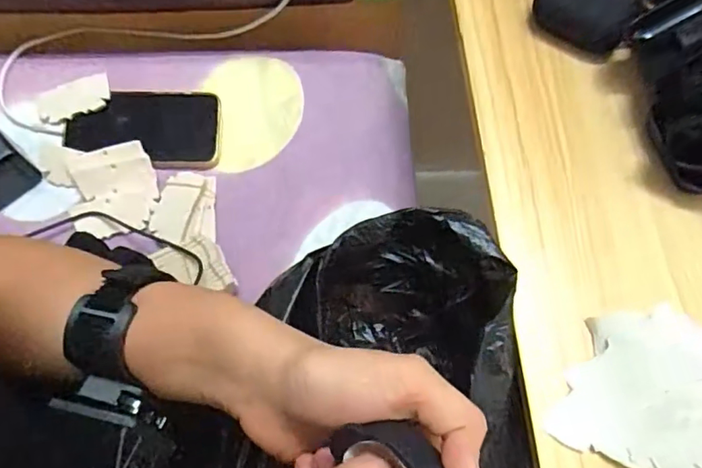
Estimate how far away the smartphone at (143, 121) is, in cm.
50.4
